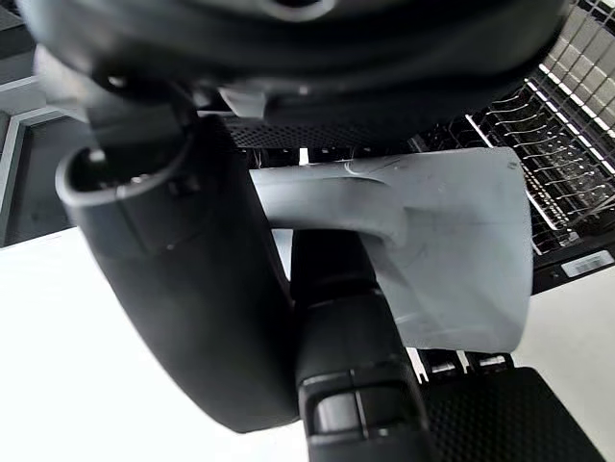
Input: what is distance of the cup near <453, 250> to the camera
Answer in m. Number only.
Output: 0.086
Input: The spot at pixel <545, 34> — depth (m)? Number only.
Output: 0.045
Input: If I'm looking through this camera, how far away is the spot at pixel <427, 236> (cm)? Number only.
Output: 8.4
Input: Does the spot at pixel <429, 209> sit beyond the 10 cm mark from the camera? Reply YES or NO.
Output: NO
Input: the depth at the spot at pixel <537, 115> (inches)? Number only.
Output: 16.7
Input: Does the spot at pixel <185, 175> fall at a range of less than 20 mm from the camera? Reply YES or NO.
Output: NO
